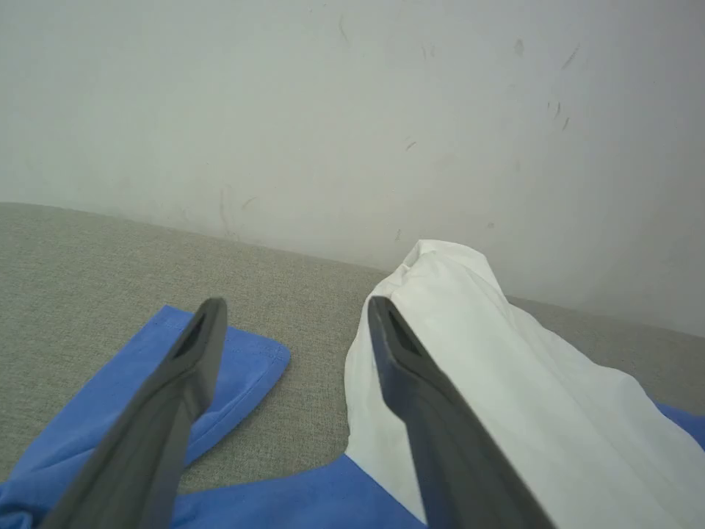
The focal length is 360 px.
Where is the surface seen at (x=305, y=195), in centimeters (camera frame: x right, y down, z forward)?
(-6.7, -9.7, 51.2)

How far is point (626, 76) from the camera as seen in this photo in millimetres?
451

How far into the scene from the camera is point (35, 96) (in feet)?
1.36

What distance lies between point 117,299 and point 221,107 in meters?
0.29

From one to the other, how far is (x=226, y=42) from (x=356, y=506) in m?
0.46

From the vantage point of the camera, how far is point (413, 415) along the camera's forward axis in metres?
0.08

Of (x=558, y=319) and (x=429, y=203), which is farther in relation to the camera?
(x=429, y=203)

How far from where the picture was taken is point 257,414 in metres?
0.21

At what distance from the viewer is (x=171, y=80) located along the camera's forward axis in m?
0.42

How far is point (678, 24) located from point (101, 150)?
0.72 meters

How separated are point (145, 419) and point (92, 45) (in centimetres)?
51.4

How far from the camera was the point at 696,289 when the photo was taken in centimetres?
63.8

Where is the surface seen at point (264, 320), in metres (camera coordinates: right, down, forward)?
(-0.070, 0.045, 0.288)

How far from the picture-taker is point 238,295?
1.010 ft

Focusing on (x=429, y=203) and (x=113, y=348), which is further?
(x=429, y=203)

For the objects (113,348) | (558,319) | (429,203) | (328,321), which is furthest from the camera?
(429,203)

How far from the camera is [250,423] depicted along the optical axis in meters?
0.21
